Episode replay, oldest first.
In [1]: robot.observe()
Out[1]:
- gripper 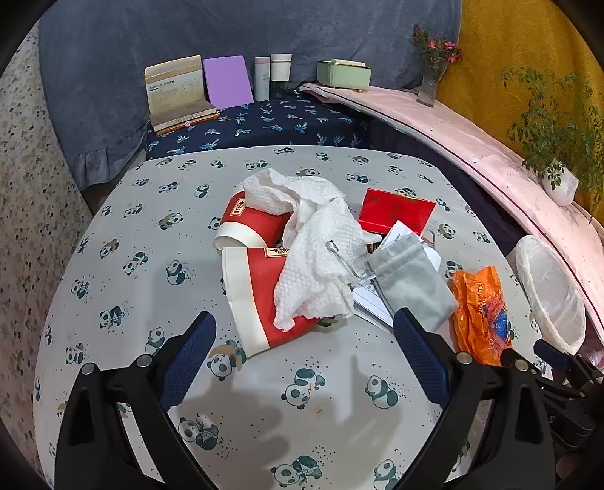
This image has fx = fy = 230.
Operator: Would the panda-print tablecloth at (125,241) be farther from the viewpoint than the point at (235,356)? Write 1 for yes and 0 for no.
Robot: 1
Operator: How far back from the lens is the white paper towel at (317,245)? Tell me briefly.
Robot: About 18.1 centimetres from the camera.
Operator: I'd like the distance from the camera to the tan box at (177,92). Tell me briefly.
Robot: The tan box at (177,92) sits about 58.7 centimetres away.
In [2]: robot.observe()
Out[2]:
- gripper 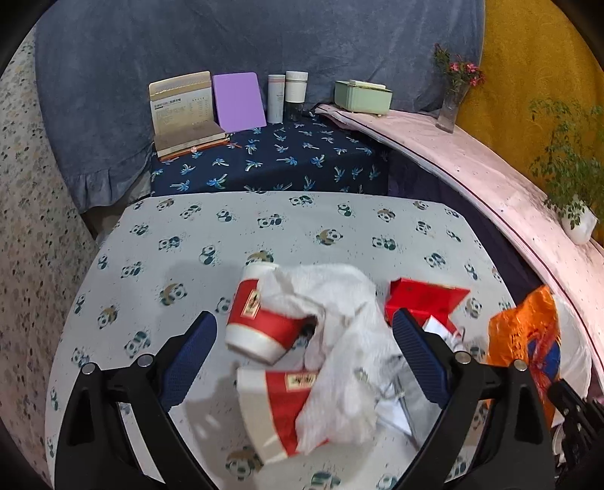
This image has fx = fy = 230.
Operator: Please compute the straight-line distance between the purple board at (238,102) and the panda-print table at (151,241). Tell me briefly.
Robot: 60.3 centimetres
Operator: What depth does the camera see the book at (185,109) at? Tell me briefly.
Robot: I'd say 58.2 centimetres.
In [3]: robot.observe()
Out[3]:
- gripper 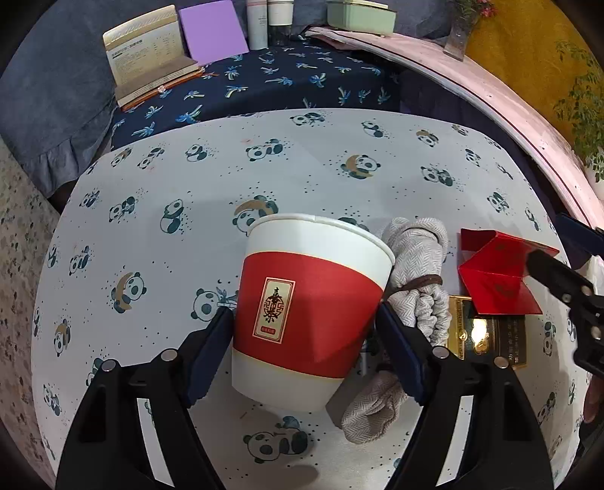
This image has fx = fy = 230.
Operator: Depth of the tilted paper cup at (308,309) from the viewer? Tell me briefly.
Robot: 9.3 centimetres or so.
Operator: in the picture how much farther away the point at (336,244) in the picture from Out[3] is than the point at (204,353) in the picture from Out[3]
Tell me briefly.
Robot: Something like 2.4 centimetres.
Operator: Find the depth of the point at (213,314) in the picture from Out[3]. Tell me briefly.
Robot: About 13.1 centimetres from the camera.
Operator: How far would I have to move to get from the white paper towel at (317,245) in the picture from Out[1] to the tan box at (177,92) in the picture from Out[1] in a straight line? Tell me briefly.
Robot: Straight line: 79.6 centimetres.
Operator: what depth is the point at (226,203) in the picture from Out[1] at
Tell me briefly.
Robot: Somewhere near 30.0 centimetres.
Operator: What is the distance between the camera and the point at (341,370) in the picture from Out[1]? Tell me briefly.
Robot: Depth: 17.0 centimetres.
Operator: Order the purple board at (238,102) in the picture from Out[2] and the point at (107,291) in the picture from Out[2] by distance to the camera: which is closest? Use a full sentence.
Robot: The nearer one is the point at (107,291) in the picture from Out[2].
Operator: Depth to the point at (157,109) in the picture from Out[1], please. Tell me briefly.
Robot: Its depth is about 57.8 centimetres.
